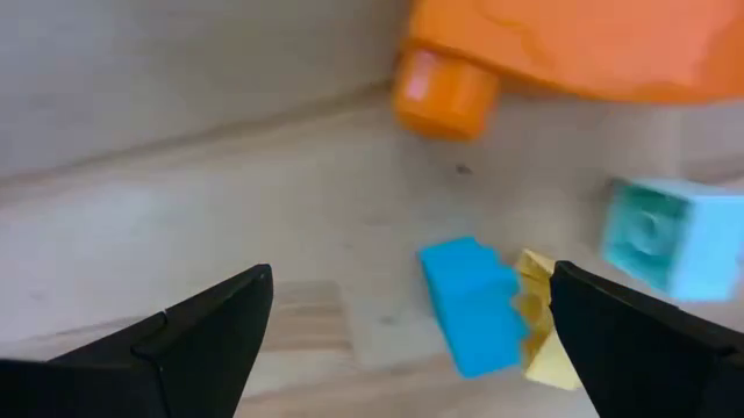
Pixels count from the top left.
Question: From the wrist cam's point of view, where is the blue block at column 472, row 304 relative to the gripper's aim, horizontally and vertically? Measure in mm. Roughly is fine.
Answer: 17 mm right, 5 mm down

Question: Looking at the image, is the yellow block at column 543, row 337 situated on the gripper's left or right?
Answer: right

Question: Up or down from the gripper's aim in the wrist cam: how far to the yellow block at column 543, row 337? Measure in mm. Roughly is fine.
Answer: 18 mm down

